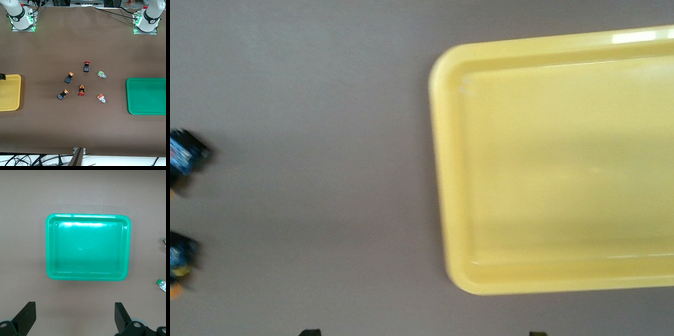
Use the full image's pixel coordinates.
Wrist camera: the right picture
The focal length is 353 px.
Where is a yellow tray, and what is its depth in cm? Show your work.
Position in the image: (585, 155)
Edge pixels: (583, 33), (598, 289)
Size in the image = sqrt((598 - 583)^2 + (289 - 33)^2) = 256 px
Real size ≈ 26.5 cm
Depth = focal length * real size / size in the image = 353 * 26.5 / 256 = 36.5 cm
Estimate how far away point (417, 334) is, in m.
0.460
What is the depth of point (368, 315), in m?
0.454
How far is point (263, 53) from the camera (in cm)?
35.2
